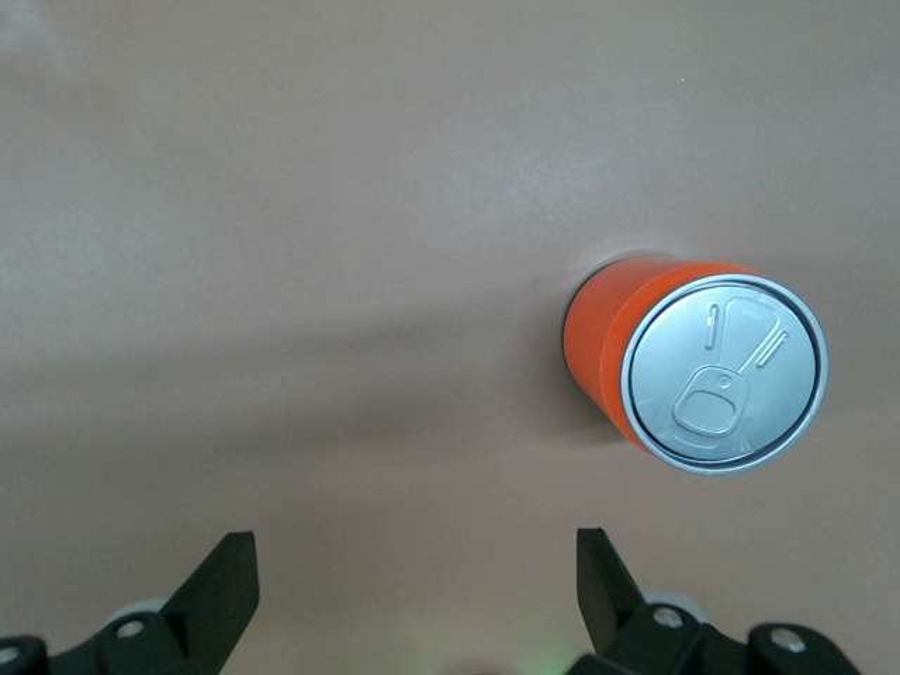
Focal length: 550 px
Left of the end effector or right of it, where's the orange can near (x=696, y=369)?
right
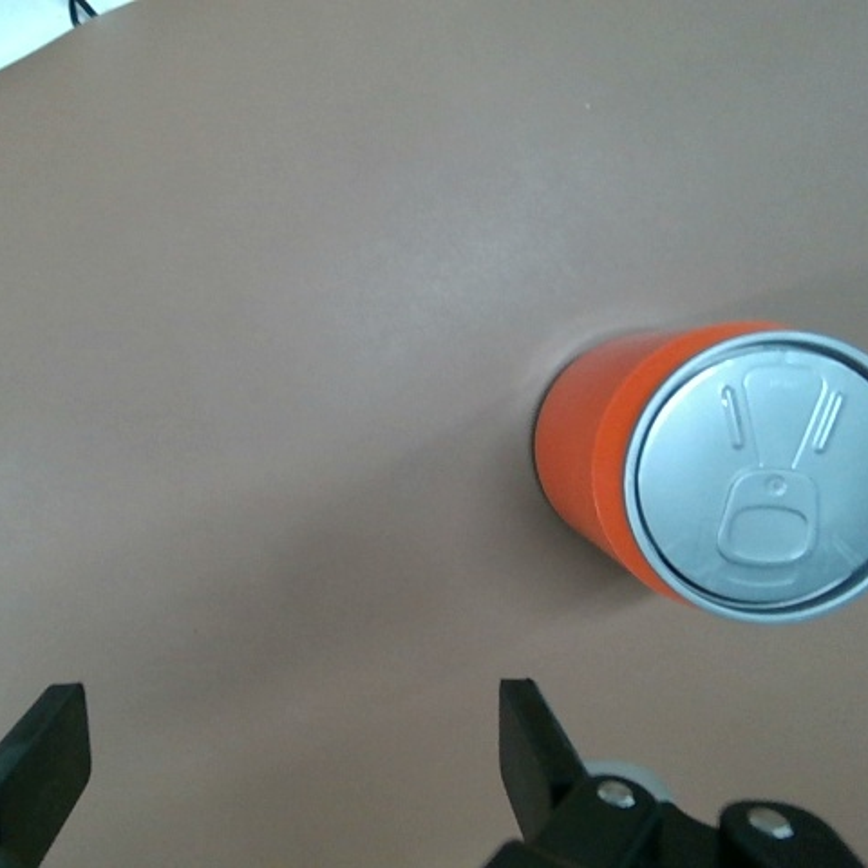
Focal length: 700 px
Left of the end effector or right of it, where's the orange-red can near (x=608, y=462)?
right
